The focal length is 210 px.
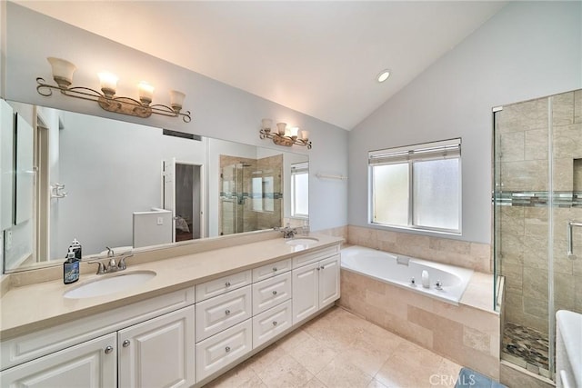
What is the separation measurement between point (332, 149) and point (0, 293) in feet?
10.6

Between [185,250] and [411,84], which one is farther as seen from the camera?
[411,84]

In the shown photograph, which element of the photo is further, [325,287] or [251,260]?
[325,287]

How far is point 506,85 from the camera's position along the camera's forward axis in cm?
218

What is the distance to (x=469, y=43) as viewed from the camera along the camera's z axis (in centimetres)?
238

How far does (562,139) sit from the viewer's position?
1919mm

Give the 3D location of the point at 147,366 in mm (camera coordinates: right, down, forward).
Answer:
(-805, 971, 1188)

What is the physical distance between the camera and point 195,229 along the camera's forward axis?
6.27 feet

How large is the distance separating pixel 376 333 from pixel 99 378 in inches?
85.8

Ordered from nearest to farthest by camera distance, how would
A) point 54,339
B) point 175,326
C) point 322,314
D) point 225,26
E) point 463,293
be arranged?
1. point 54,339
2. point 175,326
3. point 225,26
4. point 463,293
5. point 322,314

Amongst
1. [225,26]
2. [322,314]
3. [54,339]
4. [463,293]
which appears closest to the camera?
[54,339]

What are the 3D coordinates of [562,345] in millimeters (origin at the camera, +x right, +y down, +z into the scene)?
(1412, 790, 1099)

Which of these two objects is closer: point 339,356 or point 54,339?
point 54,339

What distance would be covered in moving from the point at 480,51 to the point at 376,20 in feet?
4.57

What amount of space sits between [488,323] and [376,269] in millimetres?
1396

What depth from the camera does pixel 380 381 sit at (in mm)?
1594

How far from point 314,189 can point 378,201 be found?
1.11 m

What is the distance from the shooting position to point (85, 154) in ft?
4.66

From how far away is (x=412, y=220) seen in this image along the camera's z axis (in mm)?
2945

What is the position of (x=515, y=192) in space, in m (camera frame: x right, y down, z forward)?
(2.28, -0.02, 2.15)

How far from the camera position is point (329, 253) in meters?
2.40

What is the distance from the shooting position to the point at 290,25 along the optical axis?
1.73 metres

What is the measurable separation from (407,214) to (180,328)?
9.62 feet
